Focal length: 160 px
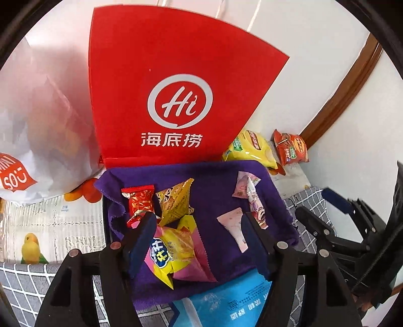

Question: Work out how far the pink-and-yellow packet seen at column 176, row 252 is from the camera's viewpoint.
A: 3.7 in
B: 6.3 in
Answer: B

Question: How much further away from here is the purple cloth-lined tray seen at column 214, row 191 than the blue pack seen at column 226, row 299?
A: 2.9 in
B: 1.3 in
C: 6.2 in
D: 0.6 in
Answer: C

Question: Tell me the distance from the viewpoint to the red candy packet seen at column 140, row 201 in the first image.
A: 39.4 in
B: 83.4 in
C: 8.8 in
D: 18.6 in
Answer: C

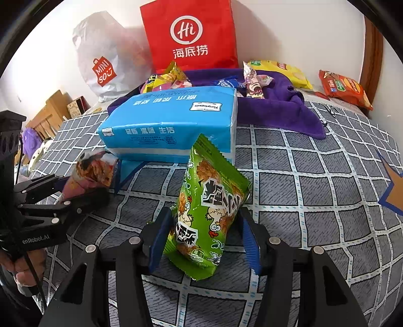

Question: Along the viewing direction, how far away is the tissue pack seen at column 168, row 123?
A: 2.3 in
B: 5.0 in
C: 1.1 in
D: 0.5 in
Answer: B

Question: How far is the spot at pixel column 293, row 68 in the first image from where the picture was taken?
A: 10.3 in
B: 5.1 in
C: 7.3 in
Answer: A

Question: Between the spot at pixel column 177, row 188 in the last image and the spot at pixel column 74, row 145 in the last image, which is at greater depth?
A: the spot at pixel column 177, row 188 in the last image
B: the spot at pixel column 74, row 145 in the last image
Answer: B

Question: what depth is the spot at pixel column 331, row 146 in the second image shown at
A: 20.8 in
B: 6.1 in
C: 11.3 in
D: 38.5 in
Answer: B

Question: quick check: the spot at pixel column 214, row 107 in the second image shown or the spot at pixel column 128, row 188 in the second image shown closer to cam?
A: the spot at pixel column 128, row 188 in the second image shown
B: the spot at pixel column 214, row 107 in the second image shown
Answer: B

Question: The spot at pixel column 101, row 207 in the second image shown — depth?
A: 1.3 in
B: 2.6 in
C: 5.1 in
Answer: C

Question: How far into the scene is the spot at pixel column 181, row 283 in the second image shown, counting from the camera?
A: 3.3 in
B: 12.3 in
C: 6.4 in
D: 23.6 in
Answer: A

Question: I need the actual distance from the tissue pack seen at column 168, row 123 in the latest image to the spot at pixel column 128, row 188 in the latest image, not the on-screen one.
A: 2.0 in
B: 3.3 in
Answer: B

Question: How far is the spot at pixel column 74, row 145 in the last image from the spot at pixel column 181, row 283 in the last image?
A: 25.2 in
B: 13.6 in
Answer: B

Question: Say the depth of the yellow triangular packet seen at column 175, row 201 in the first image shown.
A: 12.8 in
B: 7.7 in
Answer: B

